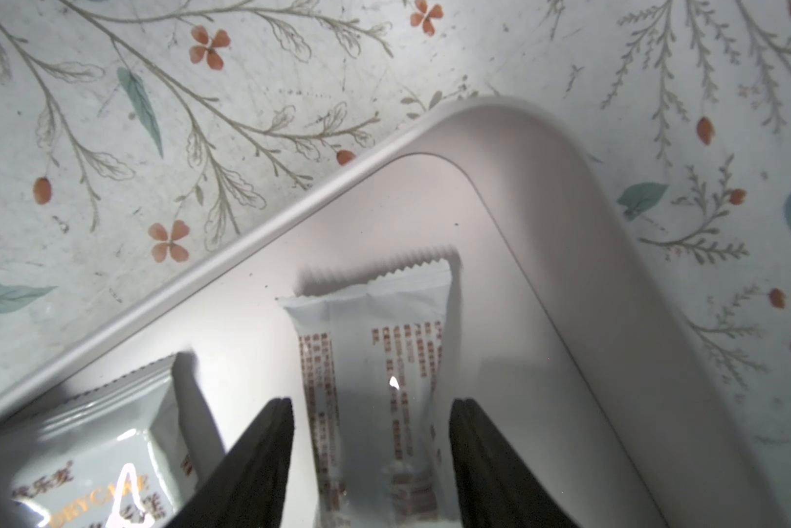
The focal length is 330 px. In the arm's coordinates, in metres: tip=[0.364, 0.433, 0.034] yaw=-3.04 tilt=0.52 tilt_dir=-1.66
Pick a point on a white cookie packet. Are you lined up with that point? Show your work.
White cookie packet: pixel (377, 346)
Going straight down, the gripper lands at: (376, 408)
Offset right in the picture ≈ 0.001 m
Offset up in the picture ≈ 0.017 m
Picture right, in the arm's axes = (cos(yaw), sin(yaw)) = (cos(-3.04), sin(-3.04)) = (-0.995, -0.101)
Picture up, in the arm's axes = (-sin(yaw), cos(yaw)) = (0.101, -0.995)
Move = offset right × picture right + offset up × picture up = 0.001 × (-0.995, -0.101) + 0.017 × (0.101, -0.995) = (0.001, -0.017) m
New position = tip + move = (0.364, 0.433) + (0.001, -0.017) = (0.365, 0.416) m
Length of the move = √(0.001² + (-0.017)²) = 0.017 m
Lined up (within 0.02 m)? 0.017 < 0.02, so yes
